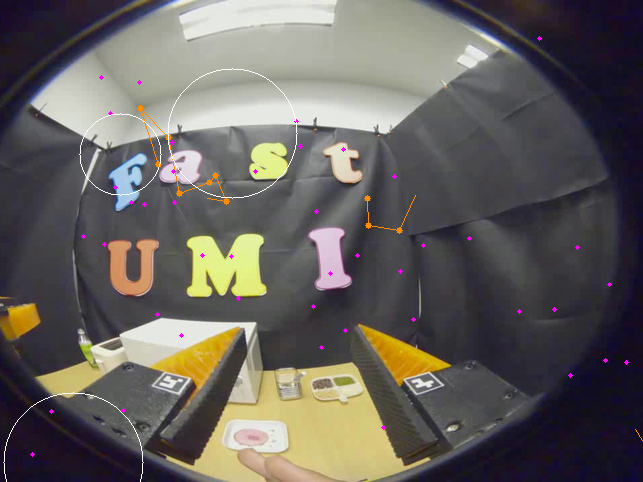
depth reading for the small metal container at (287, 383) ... 20.8 in.
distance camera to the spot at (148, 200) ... 30.1 in.
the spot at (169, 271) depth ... 29.6 in.
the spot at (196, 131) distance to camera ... 35.8 in.
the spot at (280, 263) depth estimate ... 34.9 in.
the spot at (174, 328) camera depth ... 22.5 in.
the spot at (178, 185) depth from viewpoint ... 32.9 in.
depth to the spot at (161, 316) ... 27.2 in.
